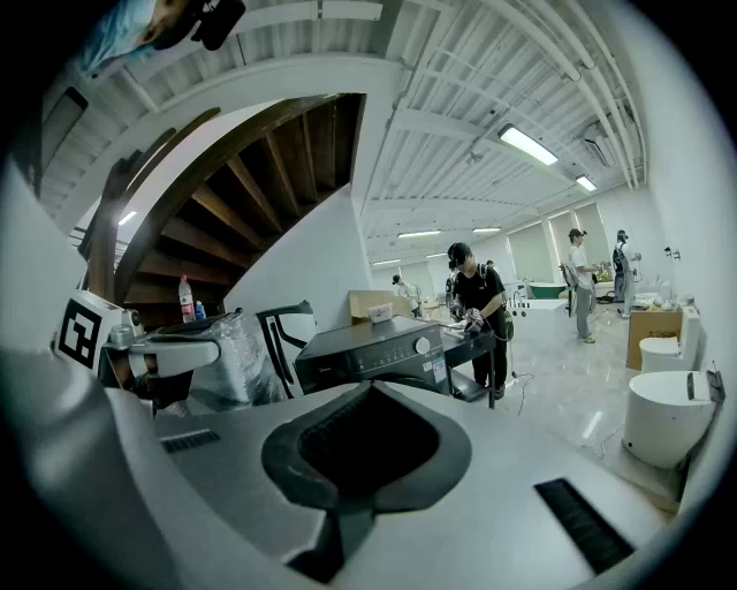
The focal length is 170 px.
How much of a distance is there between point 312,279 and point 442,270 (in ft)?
16.415

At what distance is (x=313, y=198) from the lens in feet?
6.003

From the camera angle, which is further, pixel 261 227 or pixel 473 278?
pixel 261 227

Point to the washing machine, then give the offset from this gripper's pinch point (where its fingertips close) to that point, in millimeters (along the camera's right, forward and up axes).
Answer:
(370,353), offset (-1, 524, -160)

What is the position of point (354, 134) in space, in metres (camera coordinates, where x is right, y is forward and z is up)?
(-0.178, 1.325, 1.570)

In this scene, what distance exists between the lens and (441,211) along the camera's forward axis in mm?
3697

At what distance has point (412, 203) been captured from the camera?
10.108ft

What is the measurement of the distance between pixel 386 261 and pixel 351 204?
346.0 centimetres

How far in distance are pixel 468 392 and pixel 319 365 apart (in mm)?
1399

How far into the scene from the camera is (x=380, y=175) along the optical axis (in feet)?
7.177

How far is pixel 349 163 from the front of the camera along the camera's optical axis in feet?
5.708

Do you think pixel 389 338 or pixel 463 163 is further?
pixel 463 163

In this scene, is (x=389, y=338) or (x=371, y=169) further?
(x=371, y=169)

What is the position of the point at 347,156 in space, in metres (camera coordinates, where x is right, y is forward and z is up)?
(-0.281, 1.621, 1.556)

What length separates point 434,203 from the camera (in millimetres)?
3221

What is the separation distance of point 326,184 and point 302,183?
1.381 ft

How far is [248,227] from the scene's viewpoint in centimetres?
138.1

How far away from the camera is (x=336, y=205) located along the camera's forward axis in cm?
204.7
